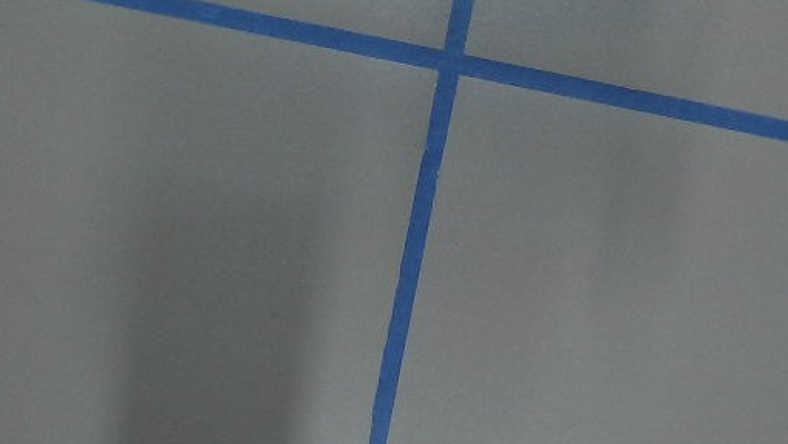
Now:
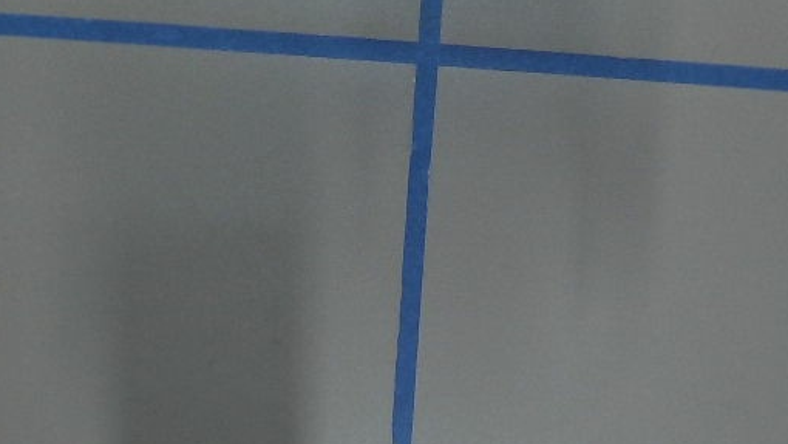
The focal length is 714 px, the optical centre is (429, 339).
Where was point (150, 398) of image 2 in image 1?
[146, 353]
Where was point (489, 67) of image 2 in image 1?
[506, 82]
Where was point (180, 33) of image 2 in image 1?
[220, 13]
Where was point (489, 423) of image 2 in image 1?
[465, 417]
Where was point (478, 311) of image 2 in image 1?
[468, 310]
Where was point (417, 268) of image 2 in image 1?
[416, 262]
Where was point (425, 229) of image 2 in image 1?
[428, 226]
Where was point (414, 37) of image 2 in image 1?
[440, 45]
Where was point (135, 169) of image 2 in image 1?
[161, 134]
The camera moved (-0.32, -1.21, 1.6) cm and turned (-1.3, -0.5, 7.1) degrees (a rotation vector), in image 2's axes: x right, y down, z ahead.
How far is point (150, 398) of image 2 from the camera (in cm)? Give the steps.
In image 1: (146, 353)
Lens distortion: small
With the camera's turn undone = (146, 353) rotated by (1.3, 0.5, -7.1) degrees = (156, 371)
Parallax in y = 371 - 398 = -27 px
Pixels from centre = 371 - 339 = 32 px
Depth = (focal length * move down - pixels from centre * move ahead) / parallax = (714 * (-1.21) - 32 * 1.6) / (-27) = (-863.94 - 51.2) / (-27) = -915.14 / (-27) = 33.9 cm
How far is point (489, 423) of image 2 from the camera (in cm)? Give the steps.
In image 1: (465, 417)
Lens distortion: small
With the camera's turn undone = (465, 417) rotated by (1.3, 0.5, -7.1) degrees = (480, 395)
Parallax in y = 395 - 423 = -28 px
Pixels from centre = 395 - 339 = 56 px
Depth = (focal length * move down - pixels from centre * move ahead) / parallax = (714 * (-1.21) - 56 * 1.6) / (-28) = (-863.94 - 89.6) / (-28) = -953.54 / (-28) = 34.1 cm
